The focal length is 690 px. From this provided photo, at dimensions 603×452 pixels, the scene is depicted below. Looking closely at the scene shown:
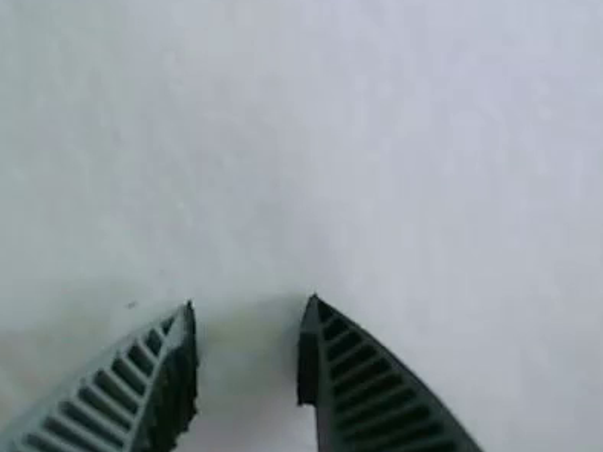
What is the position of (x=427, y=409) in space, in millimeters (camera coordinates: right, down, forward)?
(17, 25, 95)

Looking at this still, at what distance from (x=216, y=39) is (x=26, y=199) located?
0.050 metres

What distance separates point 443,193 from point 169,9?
2.67 inches

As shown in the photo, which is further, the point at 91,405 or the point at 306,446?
the point at 306,446

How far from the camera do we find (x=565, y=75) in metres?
0.150

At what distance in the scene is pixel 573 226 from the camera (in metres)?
0.151

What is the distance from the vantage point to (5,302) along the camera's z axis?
13.3 centimetres

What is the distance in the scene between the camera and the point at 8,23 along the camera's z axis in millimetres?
133

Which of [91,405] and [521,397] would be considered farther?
[521,397]

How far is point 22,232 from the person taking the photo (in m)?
0.134

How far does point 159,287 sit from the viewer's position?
0.453 feet

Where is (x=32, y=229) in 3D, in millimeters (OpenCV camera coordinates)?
(-54, 1, 134)

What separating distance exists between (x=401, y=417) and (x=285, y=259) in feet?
0.176

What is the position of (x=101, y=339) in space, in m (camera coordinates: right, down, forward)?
(-0.040, 0.023, 0.136)

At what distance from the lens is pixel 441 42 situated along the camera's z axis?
147 millimetres

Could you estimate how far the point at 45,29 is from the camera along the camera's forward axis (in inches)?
5.27

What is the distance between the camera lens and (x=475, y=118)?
14.8 cm

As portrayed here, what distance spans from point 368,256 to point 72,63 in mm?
72

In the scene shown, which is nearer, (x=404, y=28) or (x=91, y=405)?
(x=91, y=405)

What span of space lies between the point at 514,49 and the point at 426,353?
0.066 meters

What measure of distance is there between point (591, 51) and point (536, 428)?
7.9 cm
